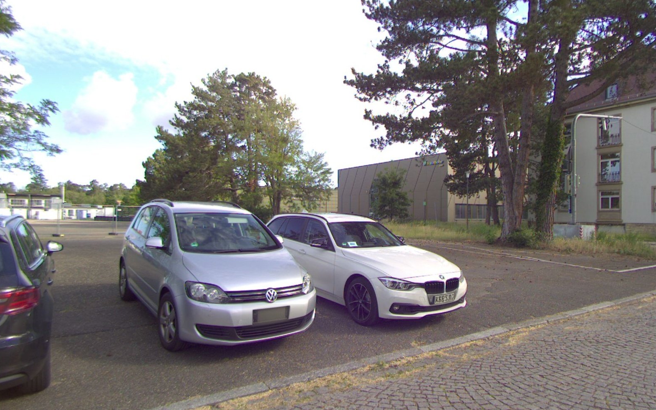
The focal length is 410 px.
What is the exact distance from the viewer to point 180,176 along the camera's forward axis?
4626 centimetres

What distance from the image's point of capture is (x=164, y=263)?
15.6 ft

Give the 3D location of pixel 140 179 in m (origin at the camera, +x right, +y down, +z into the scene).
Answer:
(-32.86, -4.28, 72.16)

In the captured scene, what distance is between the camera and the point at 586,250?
15.1 m

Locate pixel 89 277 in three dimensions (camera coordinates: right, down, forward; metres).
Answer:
(-4.71, 1.37, 8.15)

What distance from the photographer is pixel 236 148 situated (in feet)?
158

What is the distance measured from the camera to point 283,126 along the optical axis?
4559cm

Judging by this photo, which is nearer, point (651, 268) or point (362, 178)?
point (651, 268)

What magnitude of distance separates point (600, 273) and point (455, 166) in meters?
39.1

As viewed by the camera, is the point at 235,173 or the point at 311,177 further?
the point at 235,173

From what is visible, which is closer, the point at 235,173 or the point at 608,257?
the point at 608,257

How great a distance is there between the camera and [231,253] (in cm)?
491

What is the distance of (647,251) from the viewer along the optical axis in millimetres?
13916

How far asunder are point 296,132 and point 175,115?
15.6 m

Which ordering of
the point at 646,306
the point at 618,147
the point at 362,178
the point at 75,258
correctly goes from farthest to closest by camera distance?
1. the point at 362,178
2. the point at 618,147
3. the point at 75,258
4. the point at 646,306

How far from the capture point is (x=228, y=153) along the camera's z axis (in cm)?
4226

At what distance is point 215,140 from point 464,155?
2778 centimetres

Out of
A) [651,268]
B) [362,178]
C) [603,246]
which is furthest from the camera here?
[362,178]

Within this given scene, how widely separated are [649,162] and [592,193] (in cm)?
543

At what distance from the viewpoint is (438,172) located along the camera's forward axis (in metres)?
58.1

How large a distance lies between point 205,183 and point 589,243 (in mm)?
40855

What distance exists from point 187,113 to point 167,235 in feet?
158

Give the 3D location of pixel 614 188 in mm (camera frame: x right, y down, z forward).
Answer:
(30635, -1690, 43744)
